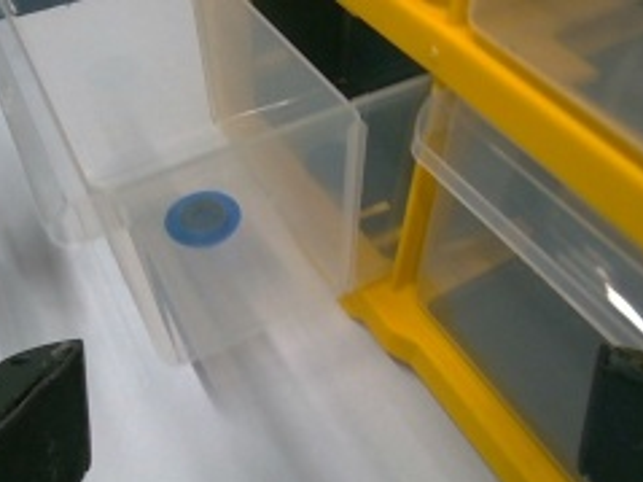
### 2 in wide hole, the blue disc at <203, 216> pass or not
yes

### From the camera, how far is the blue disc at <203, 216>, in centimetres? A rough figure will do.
I'd say 15 cm.

